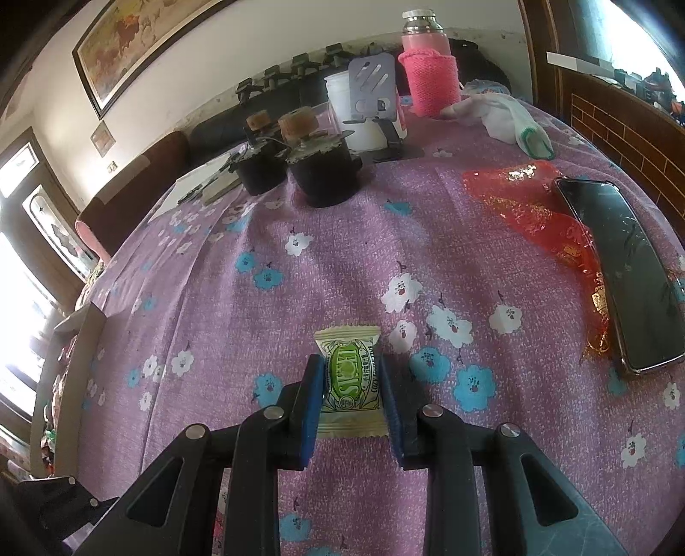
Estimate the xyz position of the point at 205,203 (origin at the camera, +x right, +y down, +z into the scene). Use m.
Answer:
(-0.229, -0.141, 0.360)

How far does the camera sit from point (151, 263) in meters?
0.305

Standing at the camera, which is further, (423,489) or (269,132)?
(269,132)

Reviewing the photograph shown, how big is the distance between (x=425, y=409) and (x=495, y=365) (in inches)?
2.31

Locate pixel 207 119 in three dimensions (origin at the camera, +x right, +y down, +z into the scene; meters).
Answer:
(-0.948, -1.158, 1.298)

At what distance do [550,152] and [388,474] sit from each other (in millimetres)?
312

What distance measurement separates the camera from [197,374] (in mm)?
159

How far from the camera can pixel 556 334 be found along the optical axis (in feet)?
0.344

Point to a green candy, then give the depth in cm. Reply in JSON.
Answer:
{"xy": [349, 377], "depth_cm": 11.0}

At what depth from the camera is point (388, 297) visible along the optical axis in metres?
0.147

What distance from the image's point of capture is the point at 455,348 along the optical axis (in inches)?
4.56

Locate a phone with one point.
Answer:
(621, 274)

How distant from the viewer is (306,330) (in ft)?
0.511

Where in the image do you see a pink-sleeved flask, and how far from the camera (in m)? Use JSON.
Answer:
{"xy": [428, 73], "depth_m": 0.255}

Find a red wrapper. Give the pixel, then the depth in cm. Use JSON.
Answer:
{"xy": [535, 210], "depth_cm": 12.5}

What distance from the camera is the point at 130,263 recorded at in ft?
1.129

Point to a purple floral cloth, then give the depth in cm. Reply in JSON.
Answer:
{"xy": [343, 257], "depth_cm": 18.4}

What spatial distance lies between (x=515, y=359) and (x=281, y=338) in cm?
13.4

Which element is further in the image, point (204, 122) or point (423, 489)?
point (204, 122)

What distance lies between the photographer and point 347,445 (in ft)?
0.352

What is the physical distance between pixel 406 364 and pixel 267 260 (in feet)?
0.471

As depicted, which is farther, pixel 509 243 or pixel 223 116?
pixel 223 116
